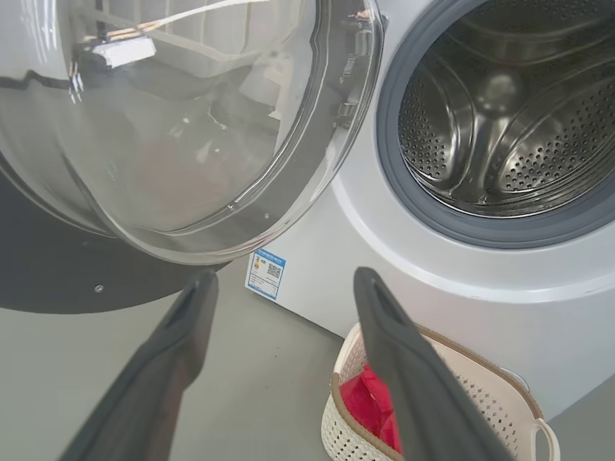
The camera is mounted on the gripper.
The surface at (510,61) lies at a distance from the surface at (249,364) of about 74.0 cm.
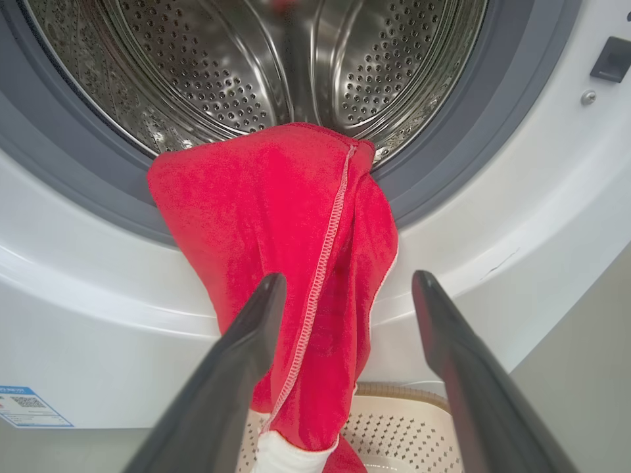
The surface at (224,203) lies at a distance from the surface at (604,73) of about 24.9 cm.
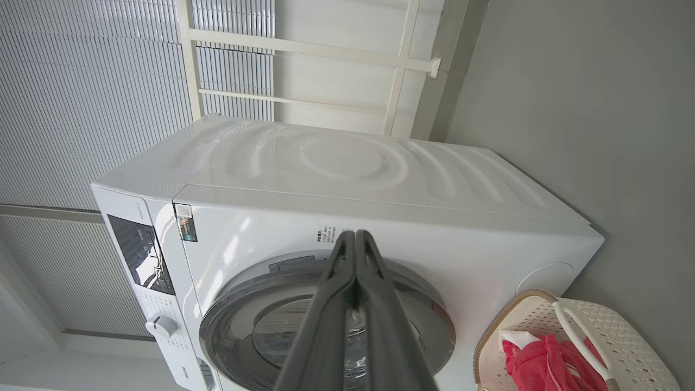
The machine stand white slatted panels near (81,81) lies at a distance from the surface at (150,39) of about 40.6 cm.
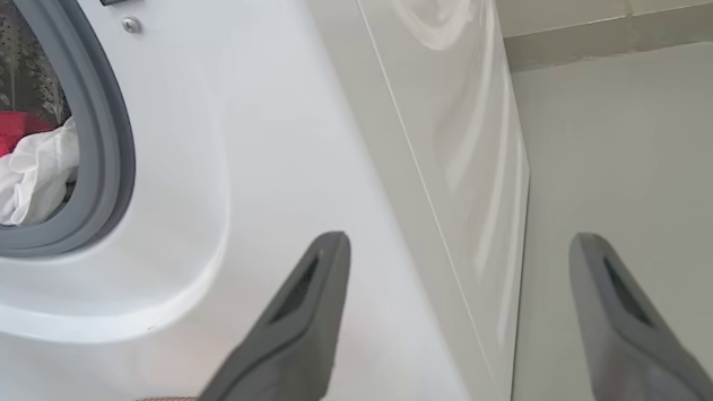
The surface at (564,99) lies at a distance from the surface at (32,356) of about 84.3 cm.
